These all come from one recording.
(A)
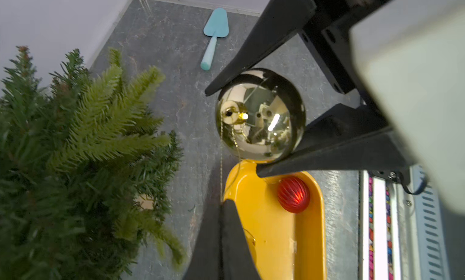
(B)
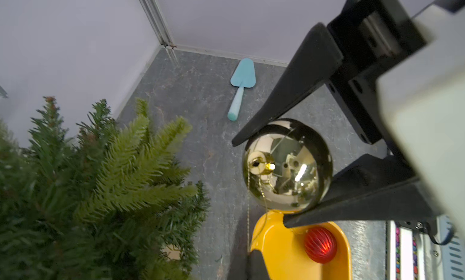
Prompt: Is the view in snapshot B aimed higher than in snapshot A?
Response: yes

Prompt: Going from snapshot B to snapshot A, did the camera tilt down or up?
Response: down

